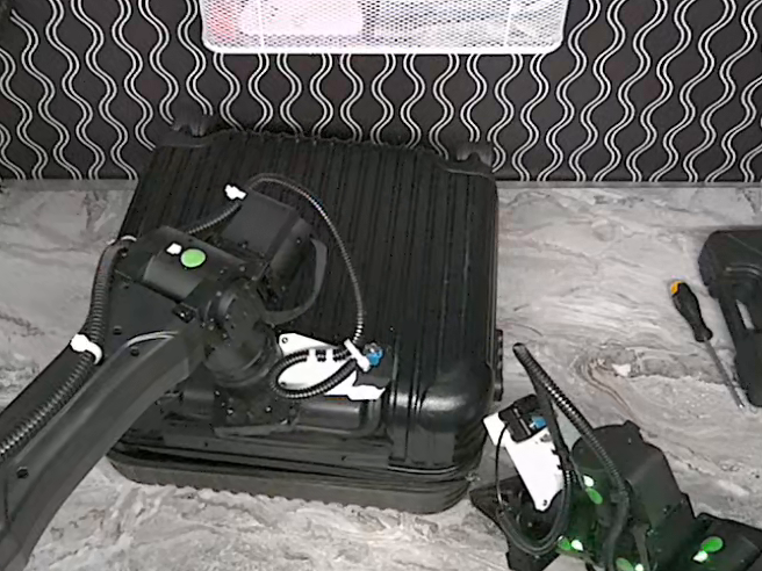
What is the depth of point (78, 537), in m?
0.91
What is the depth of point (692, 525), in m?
0.67
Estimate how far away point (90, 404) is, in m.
0.49
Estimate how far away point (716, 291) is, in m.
1.09
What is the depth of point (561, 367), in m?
1.04
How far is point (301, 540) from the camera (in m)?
0.91
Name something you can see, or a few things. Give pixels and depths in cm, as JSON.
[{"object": "black handled screwdriver", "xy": [688, 302], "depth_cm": 107.9}]
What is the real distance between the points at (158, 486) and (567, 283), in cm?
56.8
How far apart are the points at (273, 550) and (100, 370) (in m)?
0.46
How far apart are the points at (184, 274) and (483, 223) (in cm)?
42.7
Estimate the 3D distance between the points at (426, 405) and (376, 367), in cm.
9.8
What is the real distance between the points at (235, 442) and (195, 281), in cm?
30.0
